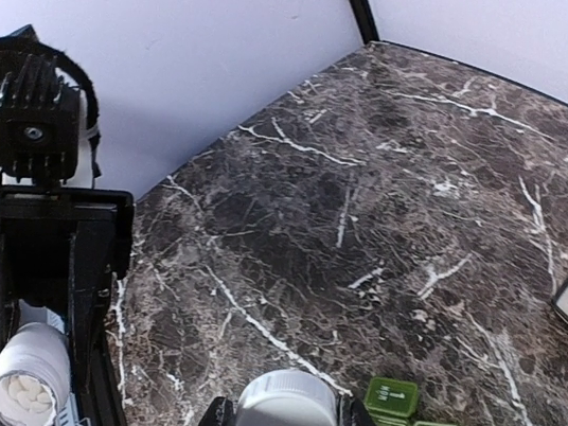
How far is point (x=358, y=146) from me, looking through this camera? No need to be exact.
approx. 20in
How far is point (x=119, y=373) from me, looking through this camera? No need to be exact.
approx. 16in
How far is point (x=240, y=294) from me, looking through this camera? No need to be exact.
approx. 16in
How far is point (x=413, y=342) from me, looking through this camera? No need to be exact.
approx. 12in
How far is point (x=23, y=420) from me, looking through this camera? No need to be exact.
approx. 4in
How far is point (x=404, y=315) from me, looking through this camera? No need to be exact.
approx. 12in
